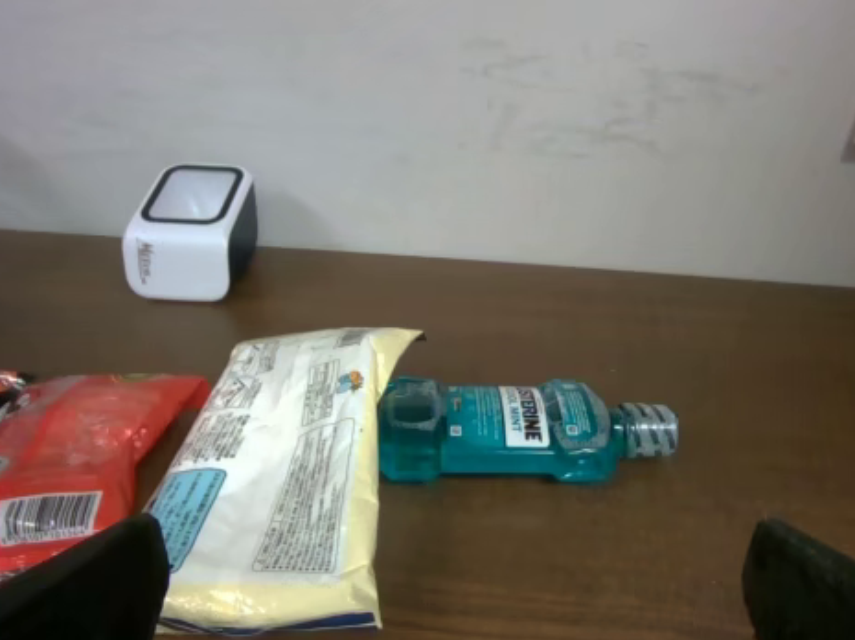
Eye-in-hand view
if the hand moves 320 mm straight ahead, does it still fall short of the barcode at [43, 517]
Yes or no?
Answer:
no
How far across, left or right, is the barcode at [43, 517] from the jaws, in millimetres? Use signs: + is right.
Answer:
-185
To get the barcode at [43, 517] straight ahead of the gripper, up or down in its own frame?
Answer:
down
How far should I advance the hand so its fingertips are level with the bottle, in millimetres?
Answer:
208
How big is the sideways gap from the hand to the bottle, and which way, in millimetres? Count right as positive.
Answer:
50
